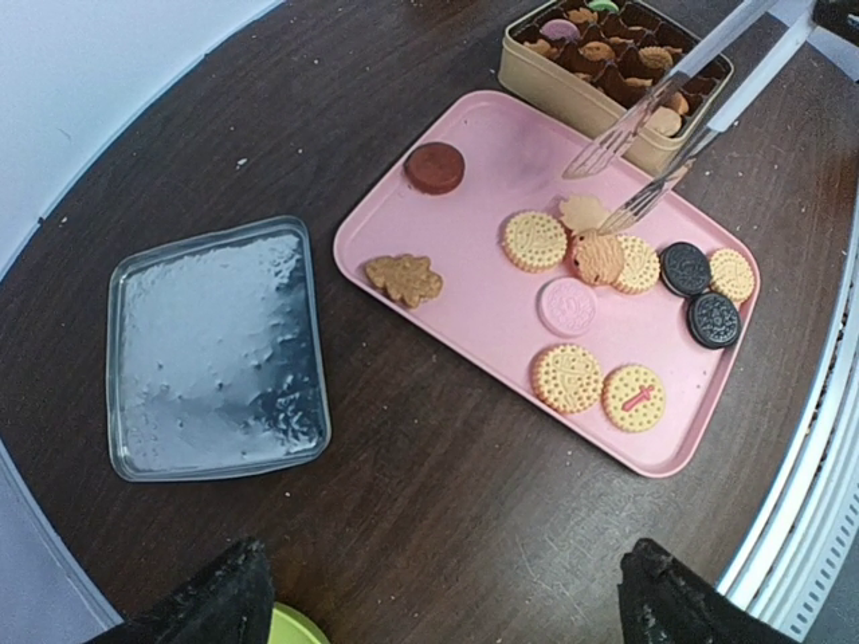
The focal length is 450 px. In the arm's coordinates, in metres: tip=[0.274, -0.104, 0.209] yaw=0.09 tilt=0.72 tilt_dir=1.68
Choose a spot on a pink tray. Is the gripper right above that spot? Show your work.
Pink tray: pixel (517, 150)
Spot straight below the gripper: (448, 504)
Gap right in the picture ≈ 0.057 m
Gap up in the picture ≈ 0.276 m
Picture right, in the arm's axes = (cos(yaw), sin(yaw)) = (cos(0.09), sin(0.09)) = (0.996, 0.090)
Picture up, in the arm's axes = (-sin(yaw), cos(yaw)) = (-0.090, 0.996)
Move = gap right · picture right + gap up · picture up = 0.057 · (0.996, 0.090) + 0.276 · (-0.090, 0.996) = (0.032, 0.280) m
Goal = tip + move = (0.274, -0.104) + (0.032, 0.280) = (0.306, 0.176) m
Length of the move = √(0.032² + 0.280²) = 0.282 m
Lined up (within 0.02 m)? 0.282 ≥ 0.02, so no
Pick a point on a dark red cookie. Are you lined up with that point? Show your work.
Dark red cookie: pixel (434, 167)
Spot straight below the gripper: (448, 504)
Gap right in the picture ≈ -0.012 m
Gap up in the picture ≈ 0.245 m
Picture right, in the arm's axes = (cos(yaw), sin(yaw)) = (cos(0.09), sin(0.09)) = (0.996, 0.090)
Picture up, in the arm's axes = (-sin(yaw), cos(yaw)) = (-0.090, 0.996)
Move = gap right · picture right + gap up · picture up = -0.012 · (0.996, 0.090) + 0.245 · (-0.090, 0.996) = (-0.034, 0.243) m
Goal = tip + move = (0.274, -0.104) + (-0.034, 0.243) = (0.240, 0.139) m
Length of the move = √((-0.034)² + 0.243²) = 0.245 m
Lined up (within 0.02 m)? 0.245 ≥ 0.02, so no
